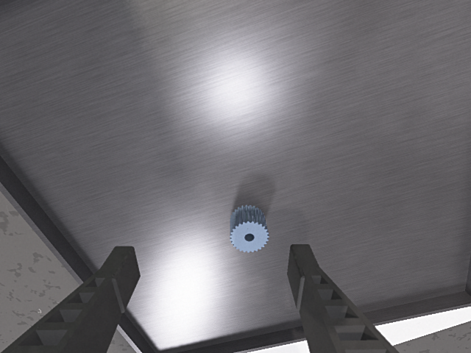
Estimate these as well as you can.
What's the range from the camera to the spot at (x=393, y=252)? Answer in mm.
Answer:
178
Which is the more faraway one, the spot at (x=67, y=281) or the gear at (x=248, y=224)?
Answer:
spot at (x=67, y=281)
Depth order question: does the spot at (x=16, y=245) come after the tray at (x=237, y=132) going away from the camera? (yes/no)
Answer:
Yes.
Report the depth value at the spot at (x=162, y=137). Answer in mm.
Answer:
136
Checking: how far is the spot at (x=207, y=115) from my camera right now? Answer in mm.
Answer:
132
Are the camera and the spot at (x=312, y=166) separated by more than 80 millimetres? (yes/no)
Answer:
Yes.
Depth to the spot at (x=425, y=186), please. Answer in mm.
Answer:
155
